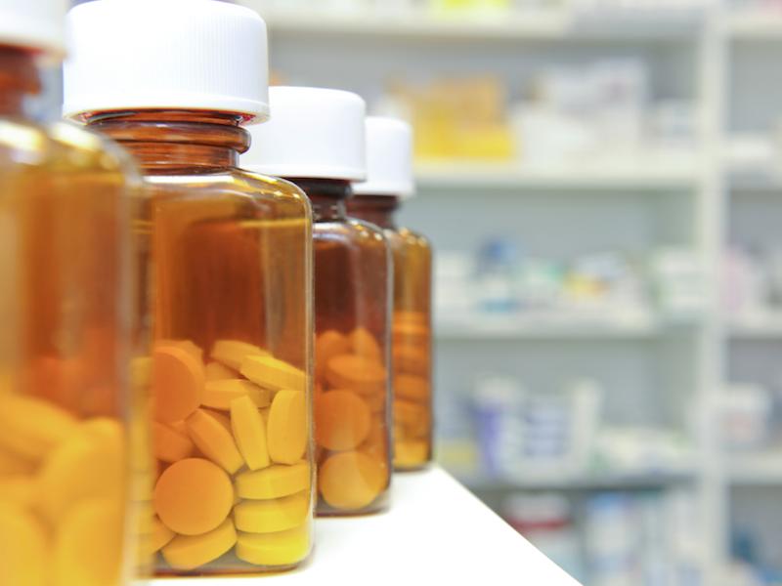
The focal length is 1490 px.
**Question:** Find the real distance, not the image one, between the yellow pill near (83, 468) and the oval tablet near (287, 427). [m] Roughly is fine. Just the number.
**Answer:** 0.06

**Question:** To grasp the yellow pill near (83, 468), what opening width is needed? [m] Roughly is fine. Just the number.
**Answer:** 0.01

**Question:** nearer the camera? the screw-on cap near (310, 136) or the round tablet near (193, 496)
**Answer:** round tablet

